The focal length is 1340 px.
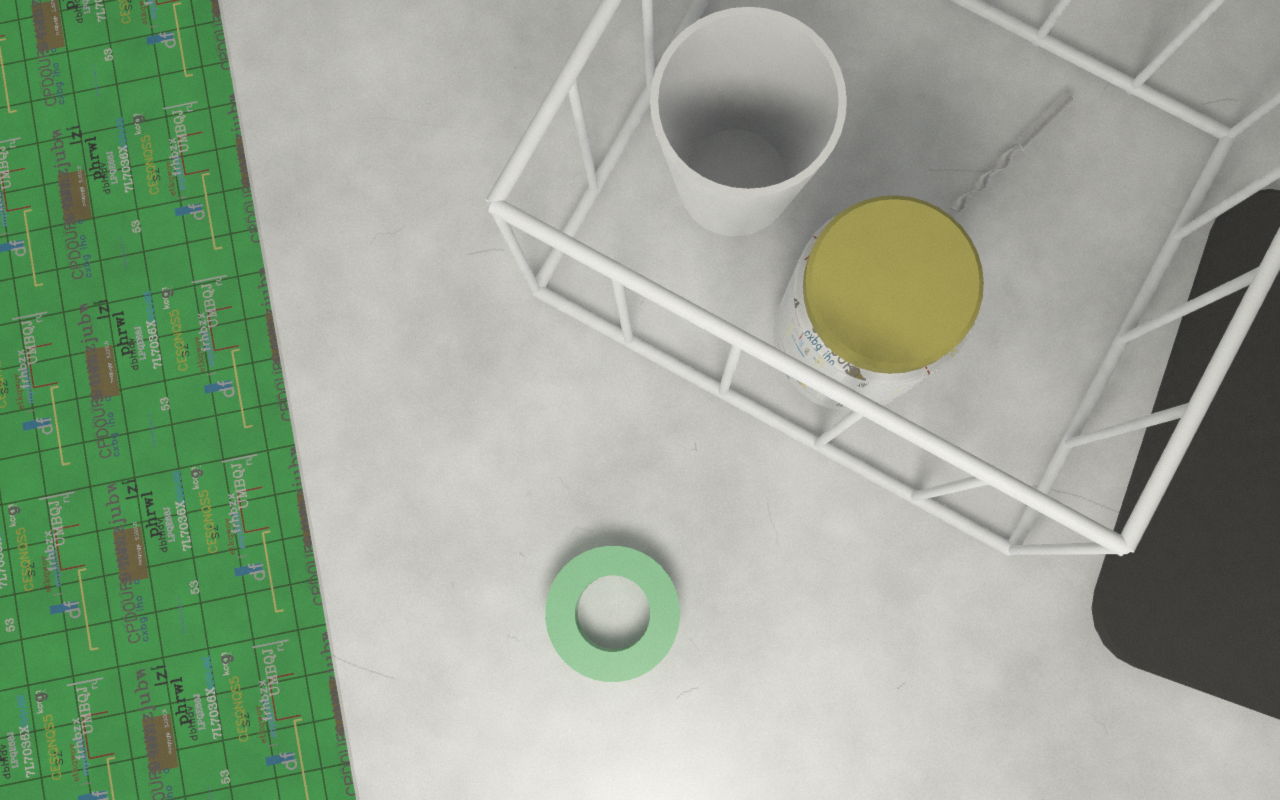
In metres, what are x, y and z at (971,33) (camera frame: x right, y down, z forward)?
(0.151, -0.167, 0.612)

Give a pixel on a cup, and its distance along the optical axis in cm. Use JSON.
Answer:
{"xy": [746, 115], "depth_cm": 59.0}

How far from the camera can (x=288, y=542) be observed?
1.517 metres

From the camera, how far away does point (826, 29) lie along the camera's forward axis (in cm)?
61.4

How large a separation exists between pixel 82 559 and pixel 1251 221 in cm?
132.1

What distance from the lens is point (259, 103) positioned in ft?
2.021

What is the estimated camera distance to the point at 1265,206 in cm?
58.9

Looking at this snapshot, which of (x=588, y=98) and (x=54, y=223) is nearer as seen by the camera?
(x=588, y=98)

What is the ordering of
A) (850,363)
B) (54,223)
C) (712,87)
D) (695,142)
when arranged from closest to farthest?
1. (850,363)
2. (712,87)
3. (695,142)
4. (54,223)

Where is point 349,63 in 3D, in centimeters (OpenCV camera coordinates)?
(-13.4, -15.5, 61.7)

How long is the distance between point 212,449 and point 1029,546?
3.869 ft

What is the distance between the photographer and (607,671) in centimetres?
56.4

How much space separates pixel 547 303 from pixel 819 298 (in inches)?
6.37

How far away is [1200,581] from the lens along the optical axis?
0.571 m

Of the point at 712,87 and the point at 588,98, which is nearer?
the point at 712,87

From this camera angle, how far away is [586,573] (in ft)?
1.866

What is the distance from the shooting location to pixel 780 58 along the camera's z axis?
530 mm

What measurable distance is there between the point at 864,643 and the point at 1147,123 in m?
0.266
